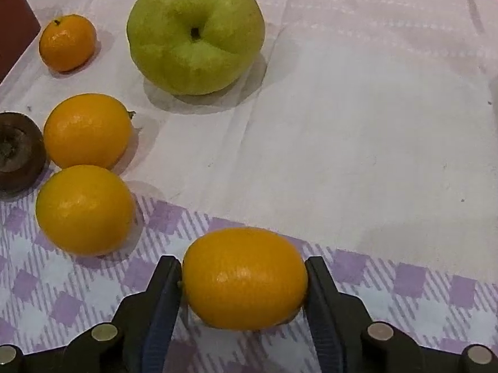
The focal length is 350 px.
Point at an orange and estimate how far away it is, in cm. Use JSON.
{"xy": [243, 276], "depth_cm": 9.8}
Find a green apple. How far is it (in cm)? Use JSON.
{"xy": [196, 24], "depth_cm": 13.8}
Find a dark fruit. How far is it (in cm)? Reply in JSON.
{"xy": [8, 156], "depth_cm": 14.3}
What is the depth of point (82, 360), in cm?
6.5
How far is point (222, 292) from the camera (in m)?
0.098
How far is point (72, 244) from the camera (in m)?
0.118
